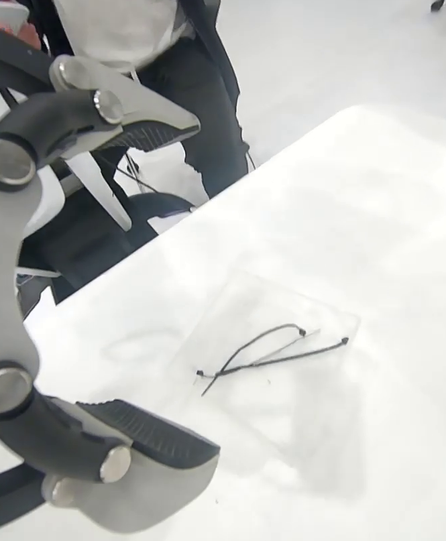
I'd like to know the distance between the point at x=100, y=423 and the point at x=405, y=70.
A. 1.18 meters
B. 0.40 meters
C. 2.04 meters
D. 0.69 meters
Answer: C.
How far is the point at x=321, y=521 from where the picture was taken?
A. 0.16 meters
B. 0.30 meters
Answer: A.
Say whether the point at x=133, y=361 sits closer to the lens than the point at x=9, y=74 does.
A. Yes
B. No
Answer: B.
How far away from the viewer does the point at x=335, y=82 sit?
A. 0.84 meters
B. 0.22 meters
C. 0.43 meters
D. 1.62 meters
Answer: D.
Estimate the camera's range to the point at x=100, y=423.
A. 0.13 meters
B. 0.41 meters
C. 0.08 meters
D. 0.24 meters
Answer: C.
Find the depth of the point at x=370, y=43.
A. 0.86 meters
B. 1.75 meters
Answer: B.
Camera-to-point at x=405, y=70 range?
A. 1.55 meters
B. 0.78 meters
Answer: A.
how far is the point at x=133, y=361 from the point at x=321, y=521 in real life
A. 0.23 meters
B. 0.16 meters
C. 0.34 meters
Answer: B.
